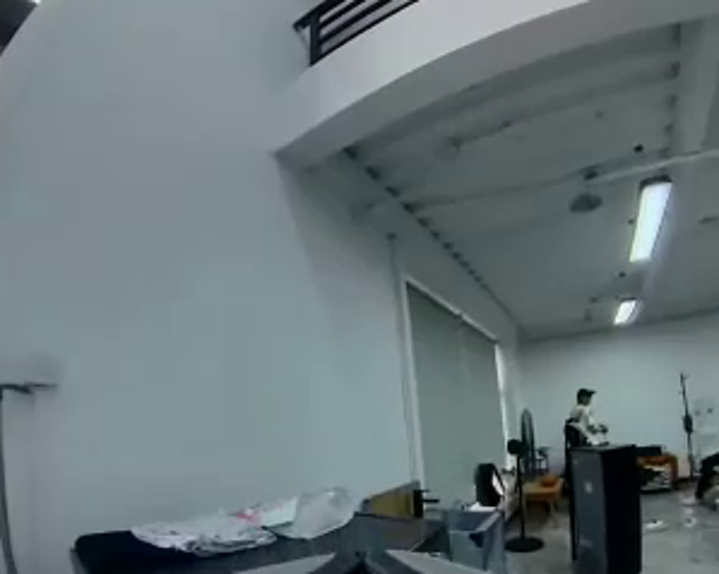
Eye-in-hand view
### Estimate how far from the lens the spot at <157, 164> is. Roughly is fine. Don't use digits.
one hundred twenty-two centimetres

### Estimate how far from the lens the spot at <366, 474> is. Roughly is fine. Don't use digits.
one hundred seventy centimetres

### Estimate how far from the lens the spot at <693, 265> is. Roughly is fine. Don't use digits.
three hundred fifty-four centimetres

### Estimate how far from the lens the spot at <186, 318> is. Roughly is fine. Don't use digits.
one hundred fifteen centimetres

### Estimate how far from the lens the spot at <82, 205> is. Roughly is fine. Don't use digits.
ninety-five centimetres

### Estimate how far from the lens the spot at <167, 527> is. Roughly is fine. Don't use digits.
fifty-seven centimetres

